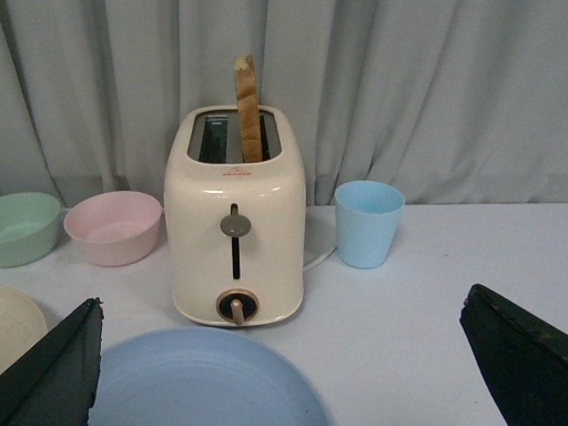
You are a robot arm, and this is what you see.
In the end effector frame, the vertical misalignment between the approach axis and the blue plate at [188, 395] is 251 mm down.
To grasp the blue plate, the jaws have to slide left.
For the fingertips to be even with the blue plate, the arm must advance 159 mm.
